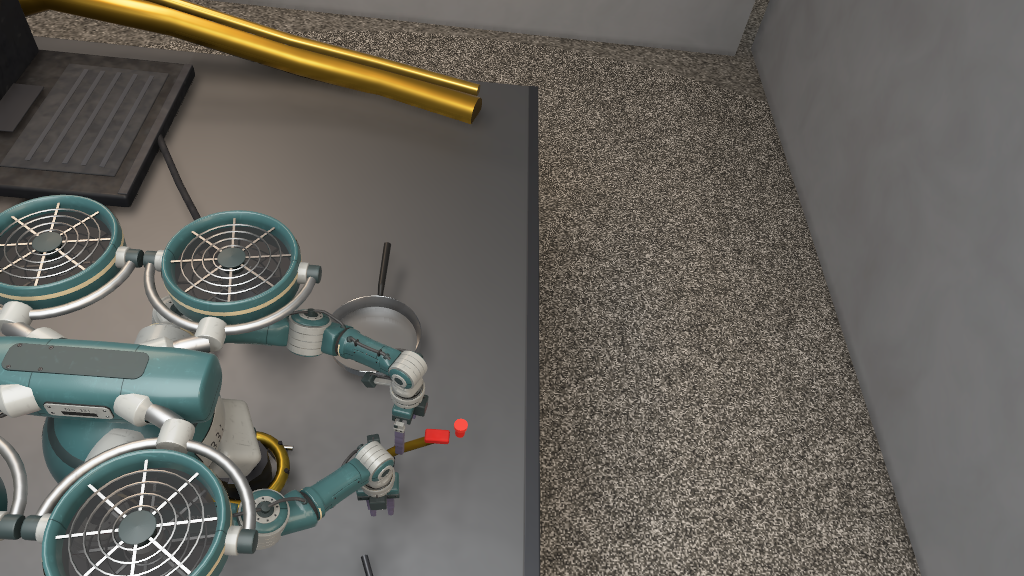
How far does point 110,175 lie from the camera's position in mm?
2348

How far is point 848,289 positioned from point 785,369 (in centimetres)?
48.7

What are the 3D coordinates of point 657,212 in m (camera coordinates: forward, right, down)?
(3.741, 0.706, -0.366)

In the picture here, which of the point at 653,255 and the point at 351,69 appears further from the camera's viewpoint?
the point at 653,255

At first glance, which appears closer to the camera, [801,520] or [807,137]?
[801,520]

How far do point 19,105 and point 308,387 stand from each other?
1.446 meters

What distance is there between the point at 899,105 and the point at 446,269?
200.5 cm

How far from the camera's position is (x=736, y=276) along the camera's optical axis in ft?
11.543

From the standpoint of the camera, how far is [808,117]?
12.768 ft

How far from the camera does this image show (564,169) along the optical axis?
3.875 metres

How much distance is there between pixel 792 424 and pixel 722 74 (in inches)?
94.03

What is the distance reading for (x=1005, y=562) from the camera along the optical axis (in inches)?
90.09

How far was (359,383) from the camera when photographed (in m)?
2.031

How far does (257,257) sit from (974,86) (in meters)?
2.447

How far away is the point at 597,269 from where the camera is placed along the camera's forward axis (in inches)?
136.03

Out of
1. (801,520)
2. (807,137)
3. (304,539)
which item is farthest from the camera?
(807,137)

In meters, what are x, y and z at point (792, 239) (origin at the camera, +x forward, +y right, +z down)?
(3.718, 1.352, -0.234)

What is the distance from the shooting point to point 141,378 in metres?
1.195

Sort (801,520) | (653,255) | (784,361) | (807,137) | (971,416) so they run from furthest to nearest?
(807,137) > (653,255) > (784,361) > (801,520) > (971,416)

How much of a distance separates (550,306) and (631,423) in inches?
24.62

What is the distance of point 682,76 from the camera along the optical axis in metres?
4.527

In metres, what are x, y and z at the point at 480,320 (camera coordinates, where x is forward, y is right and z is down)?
(2.210, -0.090, 0.093)

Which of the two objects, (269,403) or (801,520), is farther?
(801,520)
